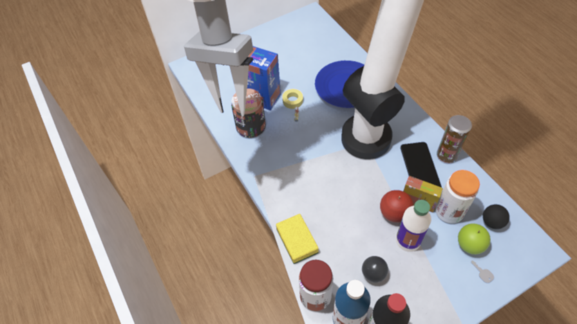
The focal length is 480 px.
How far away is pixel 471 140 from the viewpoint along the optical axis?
2039mm

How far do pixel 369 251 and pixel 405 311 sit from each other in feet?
0.820

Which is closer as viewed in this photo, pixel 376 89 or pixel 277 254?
pixel 376 89

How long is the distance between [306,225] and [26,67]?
2.672 feet

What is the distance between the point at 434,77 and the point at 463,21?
1.451ft

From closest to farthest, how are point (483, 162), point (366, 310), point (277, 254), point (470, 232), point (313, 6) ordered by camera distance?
point (366, 310)
point (470, 232)
point (313, 6)
point (277, 254)
point (483, 162)

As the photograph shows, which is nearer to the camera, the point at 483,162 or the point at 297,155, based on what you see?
the point at 297,155

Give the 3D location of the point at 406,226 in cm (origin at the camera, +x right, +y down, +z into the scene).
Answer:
(24.5, 13.5, 99.4)

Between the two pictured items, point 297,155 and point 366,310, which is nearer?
point 366,310

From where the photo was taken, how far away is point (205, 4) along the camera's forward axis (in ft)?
2.347

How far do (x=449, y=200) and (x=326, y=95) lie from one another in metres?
0.463

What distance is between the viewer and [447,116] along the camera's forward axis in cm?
211.8

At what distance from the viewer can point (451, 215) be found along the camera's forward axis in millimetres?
1073

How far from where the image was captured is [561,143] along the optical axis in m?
2.013

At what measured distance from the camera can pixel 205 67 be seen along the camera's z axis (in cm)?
81.4

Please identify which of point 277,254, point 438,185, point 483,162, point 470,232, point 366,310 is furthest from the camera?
point 483,162

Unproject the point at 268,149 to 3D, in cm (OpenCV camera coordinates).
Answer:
(-5.1, -3.3, 124.3)

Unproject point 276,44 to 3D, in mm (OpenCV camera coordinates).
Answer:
(-37, -360, 1460)

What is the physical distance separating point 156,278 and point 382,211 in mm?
882

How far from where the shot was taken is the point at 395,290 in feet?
3.357

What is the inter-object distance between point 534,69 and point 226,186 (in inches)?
60.93

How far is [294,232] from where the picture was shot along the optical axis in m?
1.074

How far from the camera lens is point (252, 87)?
1266 millimetres
